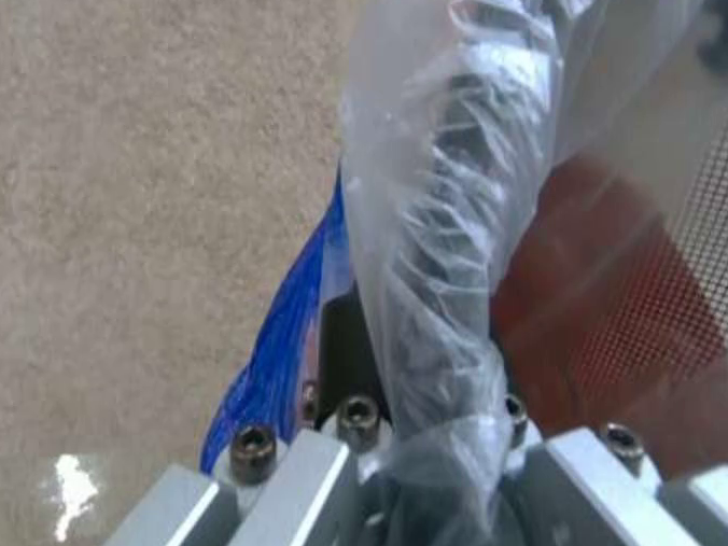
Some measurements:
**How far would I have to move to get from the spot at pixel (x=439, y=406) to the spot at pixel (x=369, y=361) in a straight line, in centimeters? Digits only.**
1.9

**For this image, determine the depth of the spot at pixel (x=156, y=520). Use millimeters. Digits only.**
74

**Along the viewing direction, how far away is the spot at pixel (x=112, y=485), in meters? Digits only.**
0.346

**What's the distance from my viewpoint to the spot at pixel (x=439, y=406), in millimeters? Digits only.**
93

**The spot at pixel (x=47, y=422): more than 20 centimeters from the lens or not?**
yep

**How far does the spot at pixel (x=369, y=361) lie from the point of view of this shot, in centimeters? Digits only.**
10.7

